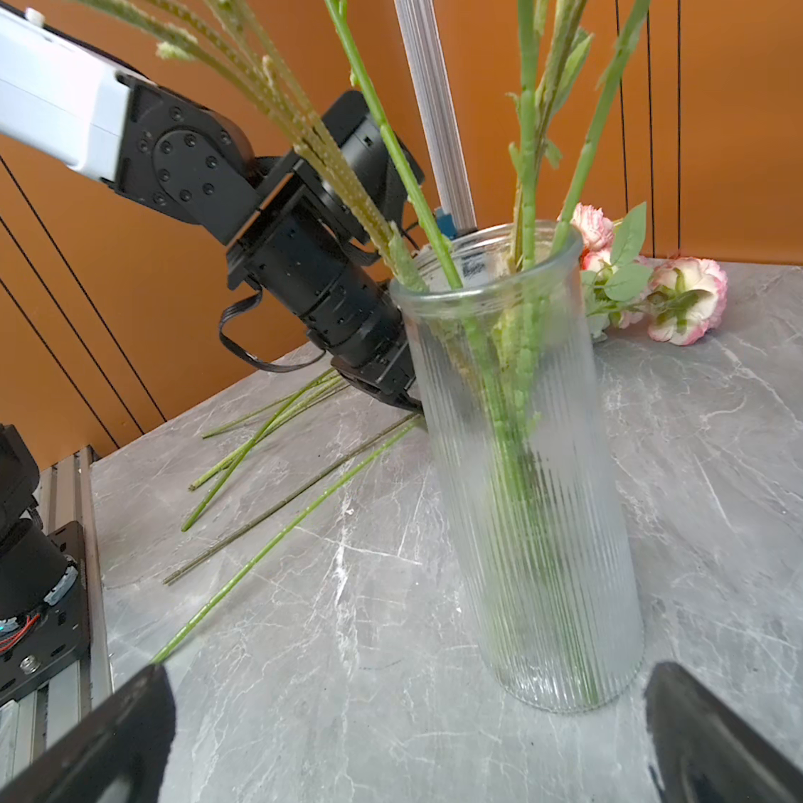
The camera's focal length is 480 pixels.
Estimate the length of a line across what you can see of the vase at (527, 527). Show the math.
Actual span ~ 20.9 cm
Edge pixels: (480, 231), (557, 710)
Apparent span = sqrt((557 - 480)**2 + (710 - 231)**2) = 485 px
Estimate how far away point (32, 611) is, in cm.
39.7
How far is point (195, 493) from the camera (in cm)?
49.7
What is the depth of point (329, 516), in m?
0.403
